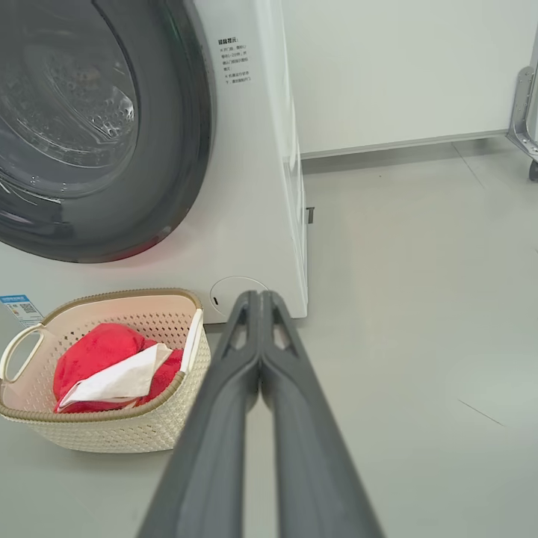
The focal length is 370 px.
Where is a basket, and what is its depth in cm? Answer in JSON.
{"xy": [160, 312], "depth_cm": 59.2}
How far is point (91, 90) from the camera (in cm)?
45.1
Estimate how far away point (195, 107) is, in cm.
37.4
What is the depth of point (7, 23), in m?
0.416
